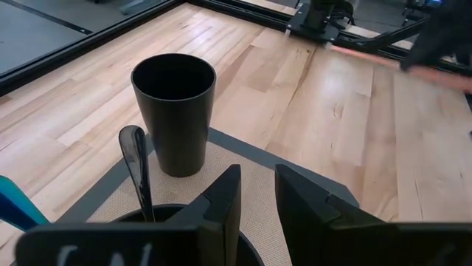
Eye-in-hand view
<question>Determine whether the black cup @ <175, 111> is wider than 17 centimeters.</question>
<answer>No</answer>
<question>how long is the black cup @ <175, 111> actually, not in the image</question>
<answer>13.9 centimeters</answer>
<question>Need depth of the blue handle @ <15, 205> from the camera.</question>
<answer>15.0 centimeters</answer>
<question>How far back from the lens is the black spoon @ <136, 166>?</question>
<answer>18.6 centimeters</answer>
